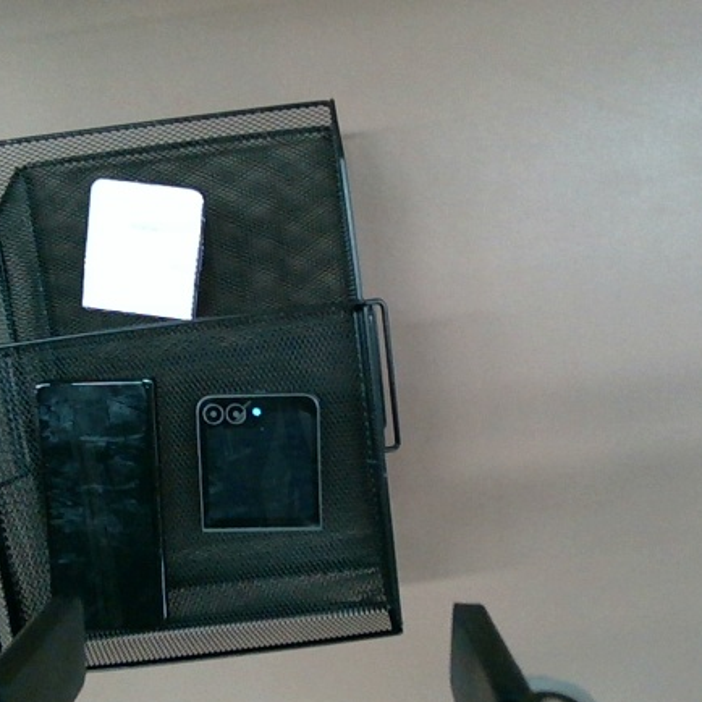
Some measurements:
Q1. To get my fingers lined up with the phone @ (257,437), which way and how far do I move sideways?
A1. 2.0 centimetres left

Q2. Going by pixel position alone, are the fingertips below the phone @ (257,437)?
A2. yes

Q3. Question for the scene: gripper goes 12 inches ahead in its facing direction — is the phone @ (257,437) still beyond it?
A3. no

